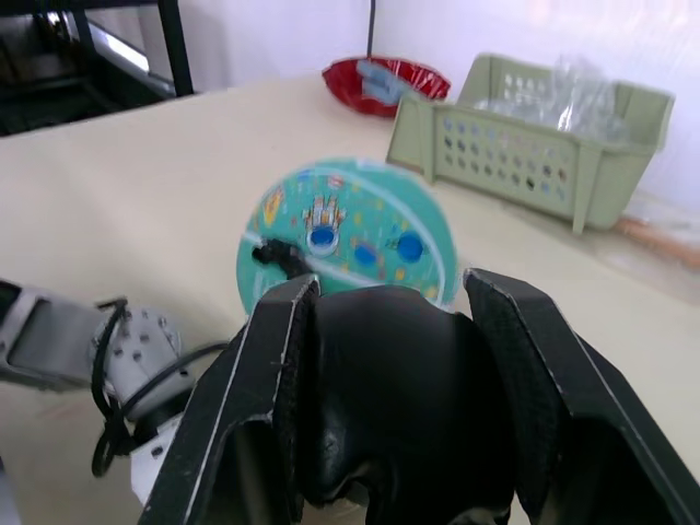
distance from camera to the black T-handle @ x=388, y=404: 6.7 cm
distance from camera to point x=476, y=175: 54.7 cm
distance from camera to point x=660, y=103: 56.8 cm
